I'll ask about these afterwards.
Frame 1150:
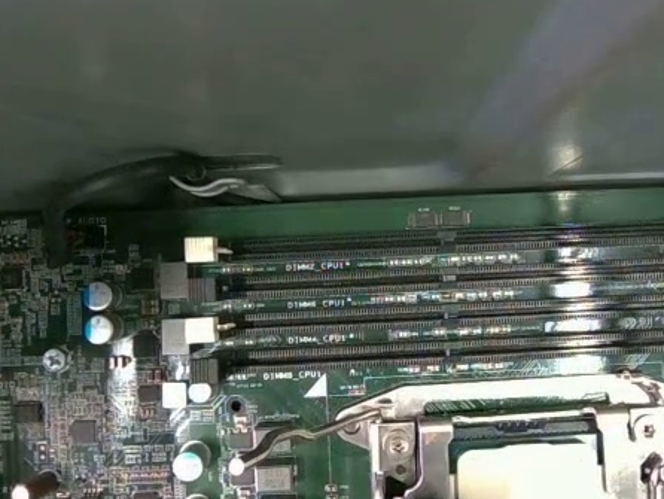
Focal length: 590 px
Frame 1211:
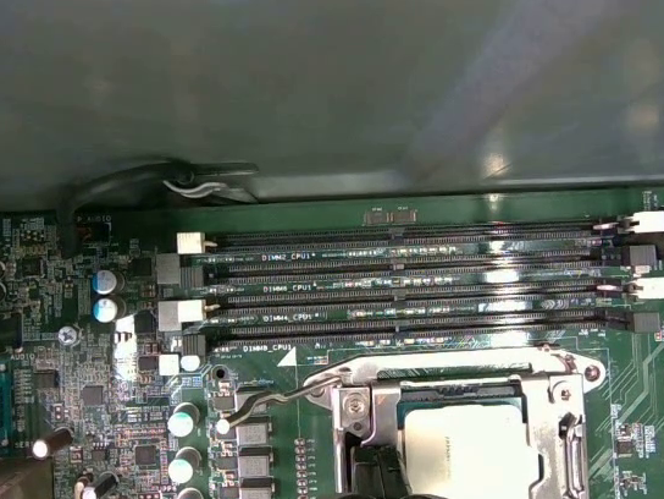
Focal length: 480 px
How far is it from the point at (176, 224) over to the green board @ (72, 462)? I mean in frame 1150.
7.3 centimetres
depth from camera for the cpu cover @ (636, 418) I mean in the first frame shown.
15.6 centimetres
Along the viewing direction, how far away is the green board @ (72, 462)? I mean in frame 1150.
16.7 centimetres
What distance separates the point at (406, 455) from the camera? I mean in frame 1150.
15.8 centimetres
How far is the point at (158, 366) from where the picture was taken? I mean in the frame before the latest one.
16.7 centimetres
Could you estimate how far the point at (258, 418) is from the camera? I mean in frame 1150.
16.5 centimetres
